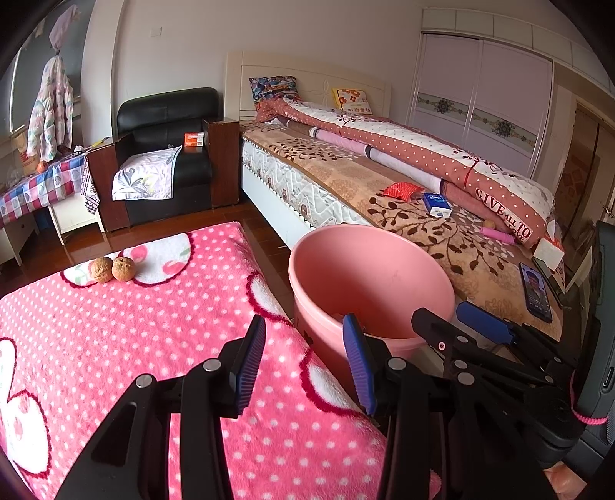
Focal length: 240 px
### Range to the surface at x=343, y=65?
Approximately 169.2 centimetres.

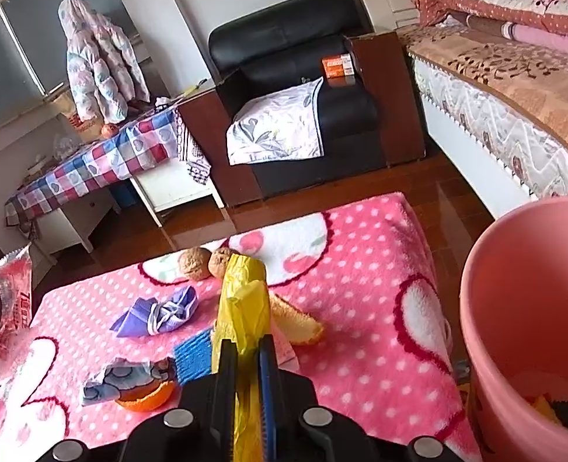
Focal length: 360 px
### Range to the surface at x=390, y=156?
Approximately 143.3 centimetres.

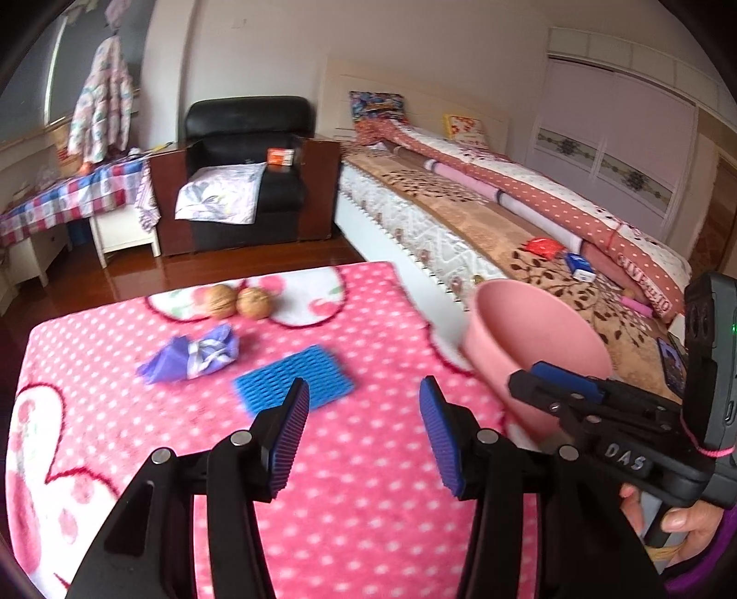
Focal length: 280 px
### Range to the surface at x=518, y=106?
Approximately 198.5 centimetres.

